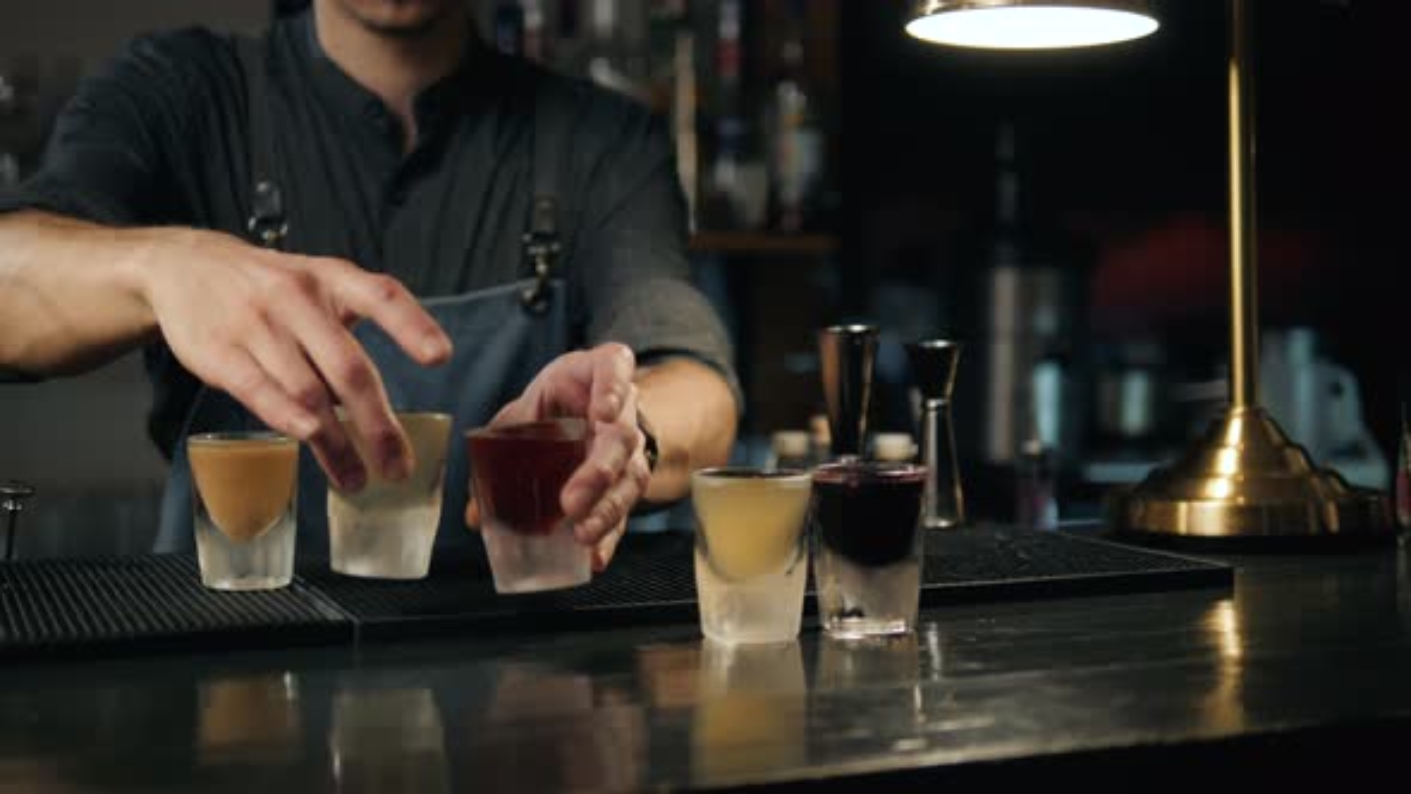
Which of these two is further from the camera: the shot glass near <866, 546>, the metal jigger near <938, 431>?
The metal jigger is deeper.
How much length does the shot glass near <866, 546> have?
Probably 63 millimeters.
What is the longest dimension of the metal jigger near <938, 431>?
around 86 millimeters
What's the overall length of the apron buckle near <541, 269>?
43 millimeters or so.
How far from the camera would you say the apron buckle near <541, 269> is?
Around 1376 millimeters.
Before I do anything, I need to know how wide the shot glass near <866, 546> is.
About 39 millimeters across.
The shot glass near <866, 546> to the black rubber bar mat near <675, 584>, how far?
Around 105 millimeters.
